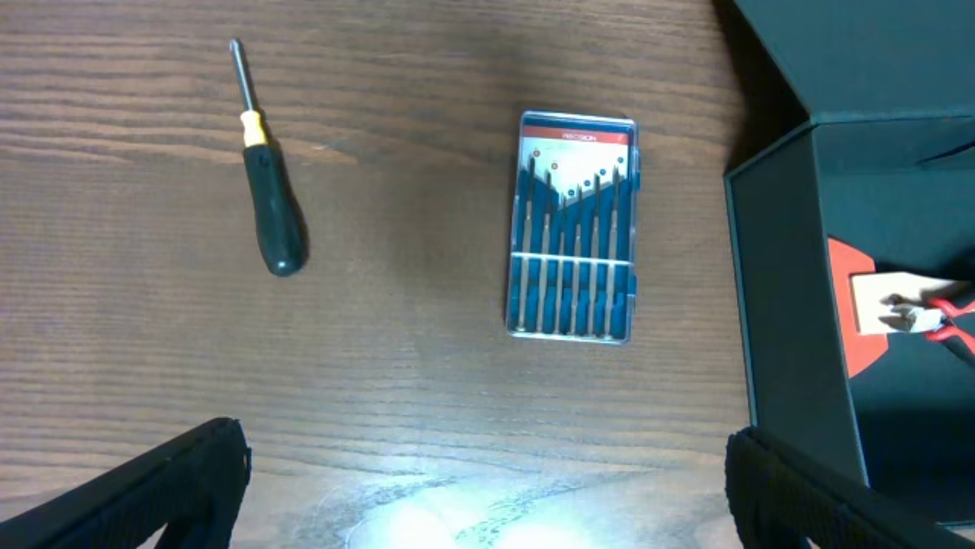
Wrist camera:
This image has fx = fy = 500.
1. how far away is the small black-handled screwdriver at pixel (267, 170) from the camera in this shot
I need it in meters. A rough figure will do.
0.28 meters
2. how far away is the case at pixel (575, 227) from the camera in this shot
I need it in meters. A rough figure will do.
0.29 meters
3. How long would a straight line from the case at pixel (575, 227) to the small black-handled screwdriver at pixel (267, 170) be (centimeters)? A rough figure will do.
18 centimeters
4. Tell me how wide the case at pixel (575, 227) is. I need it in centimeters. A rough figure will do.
7 centimeters
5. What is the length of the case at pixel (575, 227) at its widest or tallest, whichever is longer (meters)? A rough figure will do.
0.13 meters
